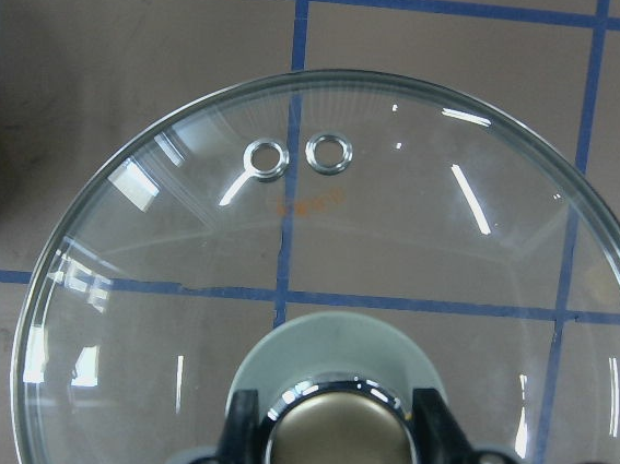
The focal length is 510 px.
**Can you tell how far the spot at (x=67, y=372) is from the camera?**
It's about 0.217 m away.

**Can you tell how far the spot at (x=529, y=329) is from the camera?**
It's about 0.406 m away.

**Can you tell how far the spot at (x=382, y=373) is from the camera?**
It's about 0.146 m away.

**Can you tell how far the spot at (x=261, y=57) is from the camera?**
It's about 0.389 m away.

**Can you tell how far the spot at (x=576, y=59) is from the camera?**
It's about 0.400 m away.

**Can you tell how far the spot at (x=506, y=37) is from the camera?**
It's about 0.395 m away.

